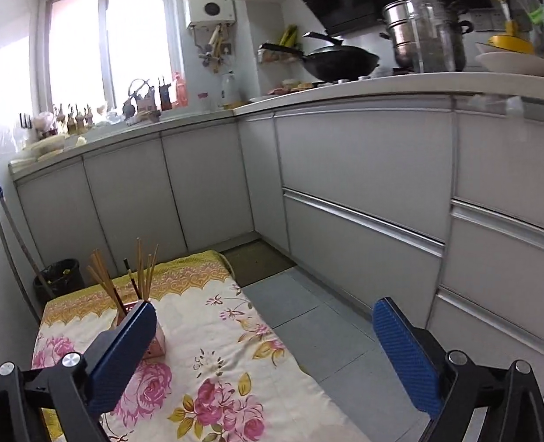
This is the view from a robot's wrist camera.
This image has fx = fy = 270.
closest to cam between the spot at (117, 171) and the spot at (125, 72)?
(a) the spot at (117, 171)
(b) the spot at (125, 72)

(a)

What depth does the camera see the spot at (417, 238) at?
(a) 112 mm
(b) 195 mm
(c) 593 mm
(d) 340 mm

(c)

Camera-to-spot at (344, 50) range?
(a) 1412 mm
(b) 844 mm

(b)

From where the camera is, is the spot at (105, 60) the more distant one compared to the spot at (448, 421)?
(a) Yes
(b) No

(a)

